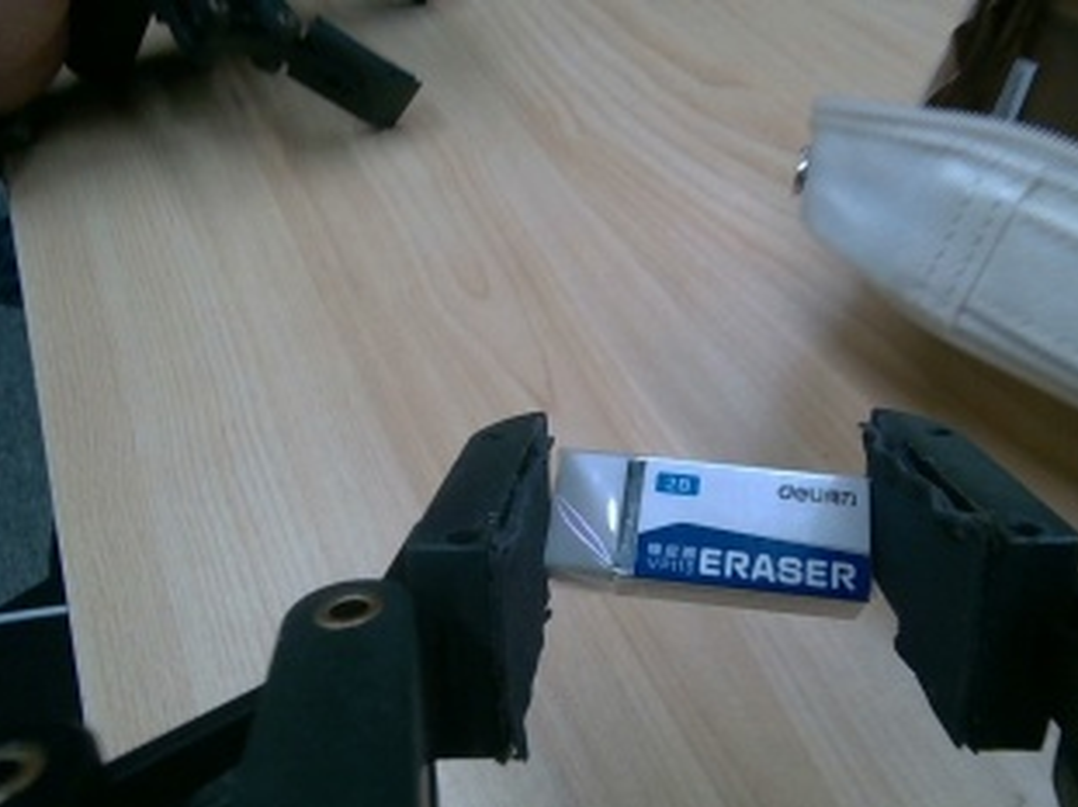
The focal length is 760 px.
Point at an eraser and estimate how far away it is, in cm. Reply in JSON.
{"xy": [681, 528], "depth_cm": 8.6}
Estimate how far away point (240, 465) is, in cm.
19.9
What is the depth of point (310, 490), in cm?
19.4
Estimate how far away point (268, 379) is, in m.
0.215
